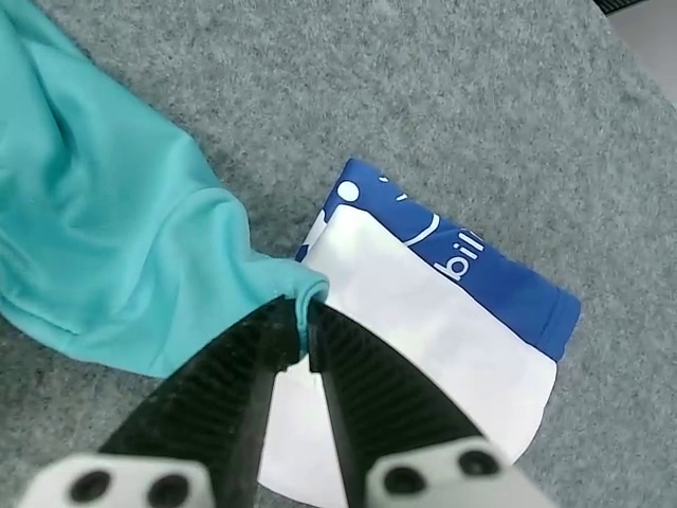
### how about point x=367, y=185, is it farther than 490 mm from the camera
nope

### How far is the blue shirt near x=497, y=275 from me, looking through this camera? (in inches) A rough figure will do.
11 in

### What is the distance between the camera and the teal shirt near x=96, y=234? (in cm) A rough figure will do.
20 cm

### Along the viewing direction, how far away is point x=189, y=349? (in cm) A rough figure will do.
18 cm

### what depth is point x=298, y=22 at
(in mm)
253 mm

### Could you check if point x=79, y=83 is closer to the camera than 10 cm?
nope

